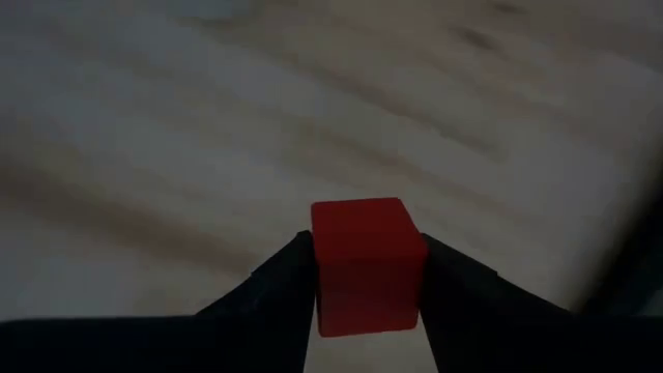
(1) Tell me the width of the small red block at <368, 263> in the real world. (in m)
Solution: Best guess: 0.028 meters.
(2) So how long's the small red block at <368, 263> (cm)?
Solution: 4.0 centimeters end to end.
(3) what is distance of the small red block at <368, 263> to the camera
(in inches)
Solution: I'd say 3.5 inches.
